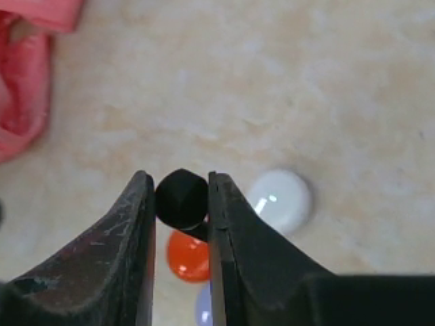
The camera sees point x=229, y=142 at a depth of 45.1 cm.
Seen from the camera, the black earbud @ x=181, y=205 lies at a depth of 14.5 cm.
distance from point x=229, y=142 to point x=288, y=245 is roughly 35.7 cm
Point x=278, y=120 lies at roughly 43.7 cm from the camera.
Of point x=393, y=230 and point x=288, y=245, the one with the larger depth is point x=393, y=230.
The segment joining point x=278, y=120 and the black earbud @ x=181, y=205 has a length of 30.1 cm.
